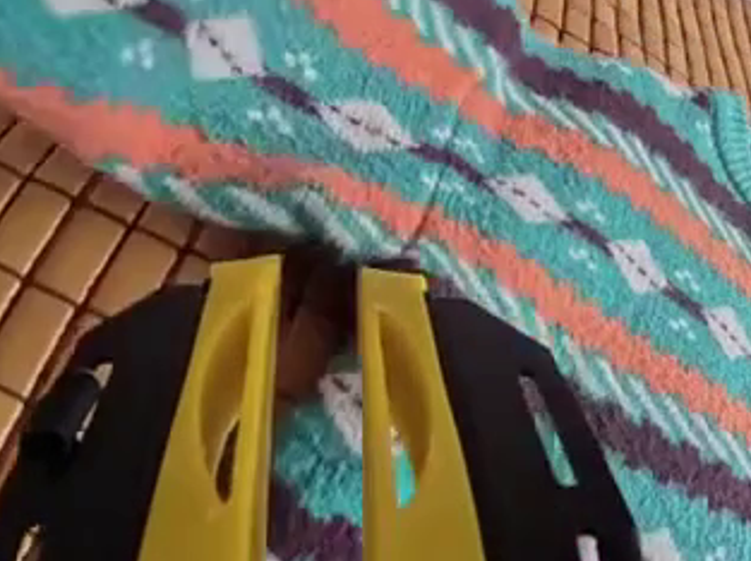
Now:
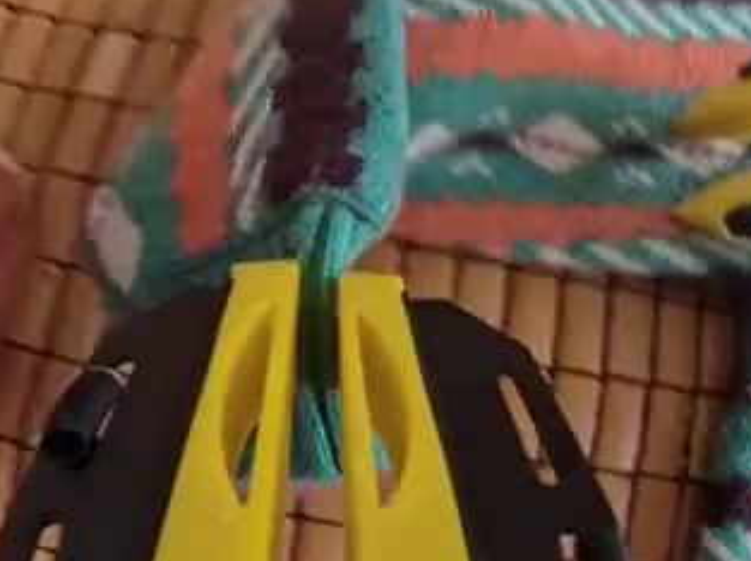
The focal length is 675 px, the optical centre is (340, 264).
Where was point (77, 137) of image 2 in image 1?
out of view
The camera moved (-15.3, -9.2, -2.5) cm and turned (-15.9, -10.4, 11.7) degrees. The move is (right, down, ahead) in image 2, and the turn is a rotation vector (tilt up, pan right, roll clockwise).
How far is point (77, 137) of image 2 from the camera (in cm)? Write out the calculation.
Same point in image 1: out of view, so can't triangulate
Depth by eye ≈ 33.2 cm
